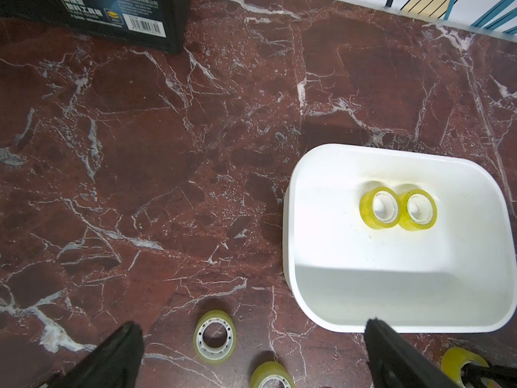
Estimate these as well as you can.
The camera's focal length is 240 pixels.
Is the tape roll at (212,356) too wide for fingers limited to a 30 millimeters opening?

yes

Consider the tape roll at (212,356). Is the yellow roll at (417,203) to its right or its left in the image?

right

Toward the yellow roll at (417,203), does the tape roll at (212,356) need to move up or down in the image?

up

